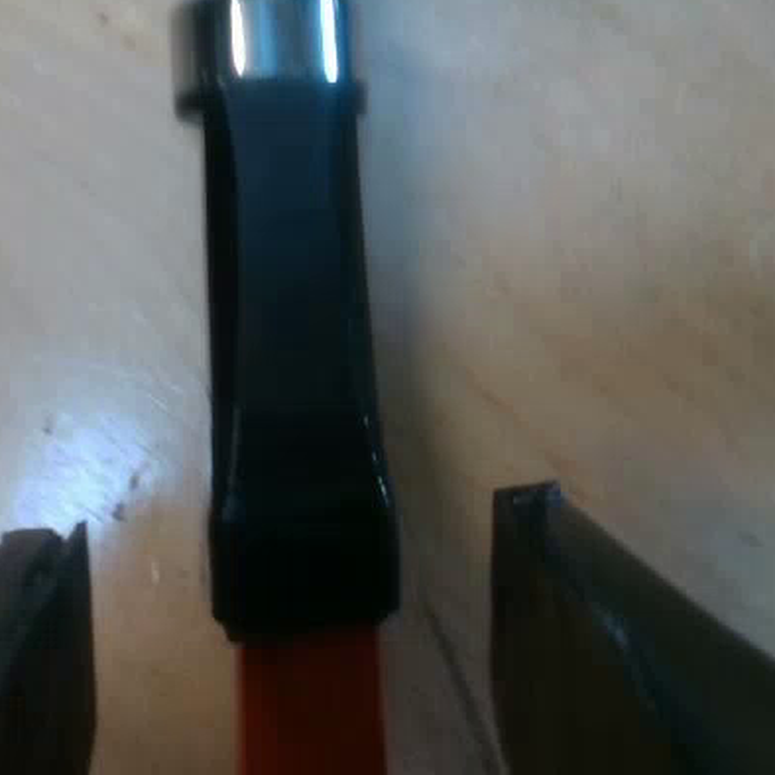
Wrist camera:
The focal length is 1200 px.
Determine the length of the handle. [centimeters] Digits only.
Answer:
7.0
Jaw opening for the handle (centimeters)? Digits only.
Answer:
2.1
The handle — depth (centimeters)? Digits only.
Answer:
15.6
